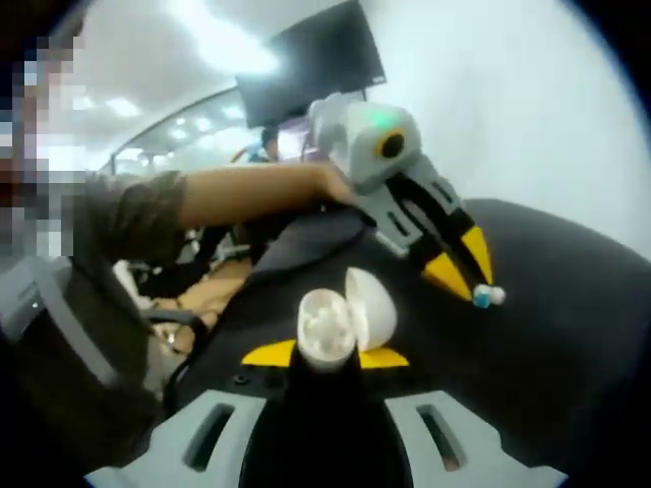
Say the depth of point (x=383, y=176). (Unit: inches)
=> 6.7 in
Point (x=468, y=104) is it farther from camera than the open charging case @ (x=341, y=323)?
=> yes
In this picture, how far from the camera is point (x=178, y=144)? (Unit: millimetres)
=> 2398 mm
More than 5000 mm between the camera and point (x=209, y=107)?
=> no
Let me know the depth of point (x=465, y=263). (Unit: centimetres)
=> 15.6 cm
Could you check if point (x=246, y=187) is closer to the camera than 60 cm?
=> yes
